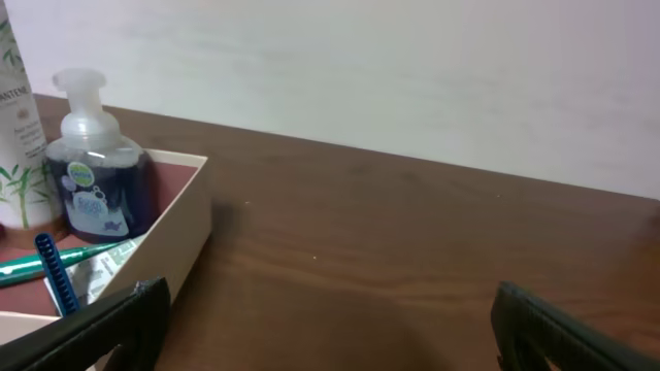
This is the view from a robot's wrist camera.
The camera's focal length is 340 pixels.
Give the distance from the end effector fingertips to the toothbrush at (44, 243). -> About 24.3 centimetres
Robot, how far forward along the tool axis is the bottle at (97, 160) from your fingertips? -> About 18.4 centimetres
Left or right: which way must the jaws travel to line up with the bottle at (97, 160)? -> Left
